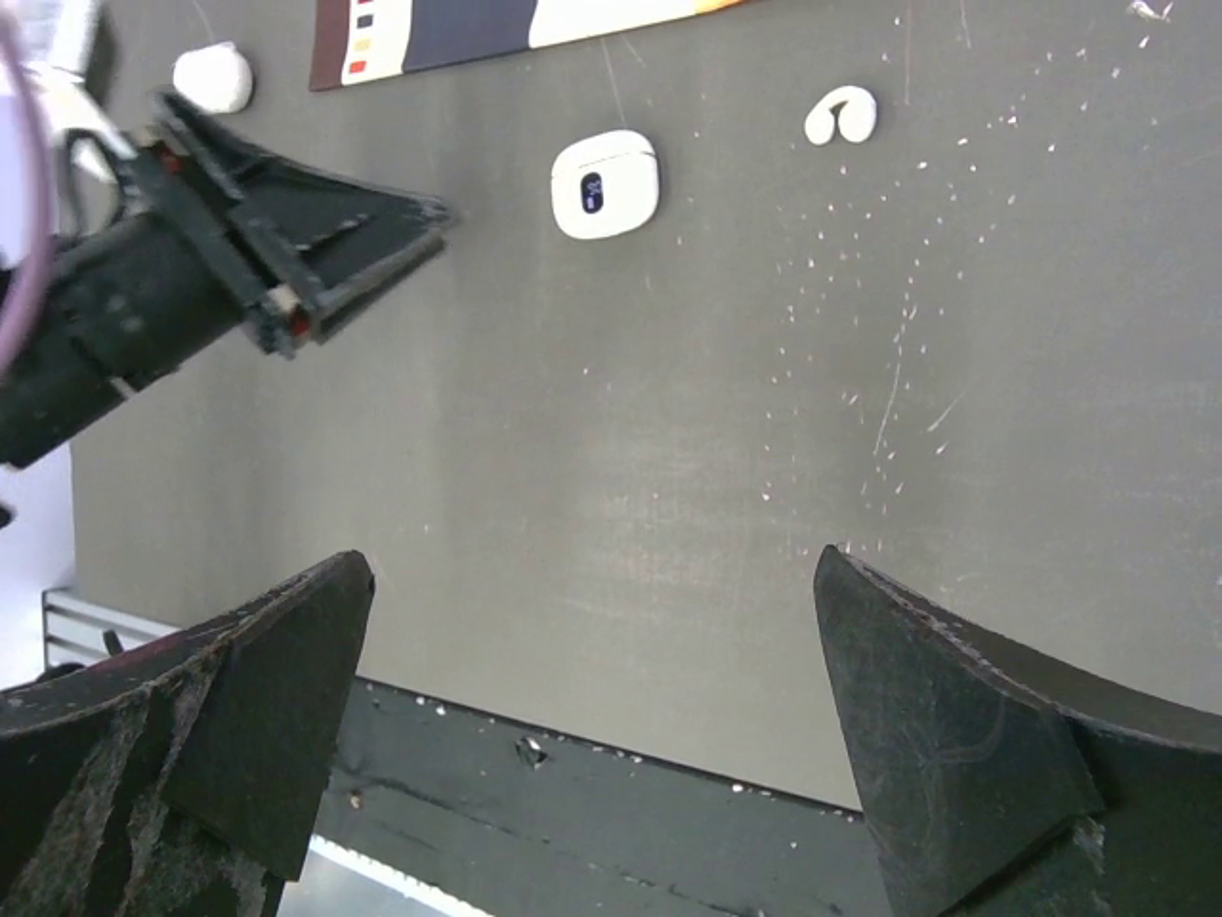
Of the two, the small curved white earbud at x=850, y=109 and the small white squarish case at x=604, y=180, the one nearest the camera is the small curved white earbud.
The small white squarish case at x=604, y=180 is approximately 52 mm in width.
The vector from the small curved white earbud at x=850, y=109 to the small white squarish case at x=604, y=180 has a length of 108 mm.
